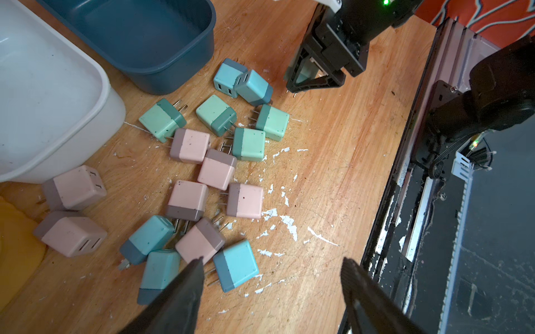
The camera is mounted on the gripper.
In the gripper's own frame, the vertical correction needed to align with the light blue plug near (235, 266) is 114 mm down.
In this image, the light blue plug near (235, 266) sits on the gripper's left.
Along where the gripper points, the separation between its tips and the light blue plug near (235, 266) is 82 mm.
